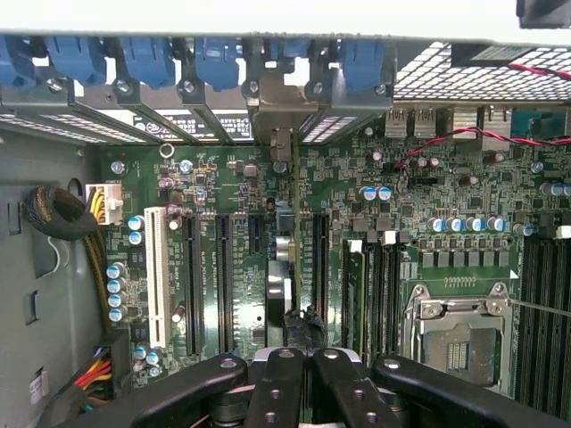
how far is it the spot at pixel [500, 180] to the spot at pixel [45, 95]
Give it in centimeters. Tell me briefly.

Straight line: 24.9 centimeters.

Give me the direct distance from the spot at pixel [76, 82] to the spot at pixel [459, 265]. Give it in centimeters. Tell me briefly.

Roughly 22.6 centimeters in a straight line.

So how far away from us is the spot at pixel [500, 180] in this picture in centimeters? Tell me briefly.

Its depth is about 23.0 centimeters.

Of the spot at pixel [459, 265] and the spot at pixel [45, 95], is the latter farther from the camera? (yes/no)

no

The spot at pixel [261, 316] and the spot at pixel [309, 150]: distance in centimeters? Tell me briefly.

Estimated: 11.1 centimeters.

Nearer to camera: the spot at pixel [309, 150], or the spot at pixel [27, 314]? Tell me briefly.

Should be the spot at pixel [27, 314].

What's the front-to-back distance from the spot at pixel [76, 82] to the spot at pixel [261, 316], relative to the camera in centimeters? Tell me briefly.

That's about 12.1 centimeters.

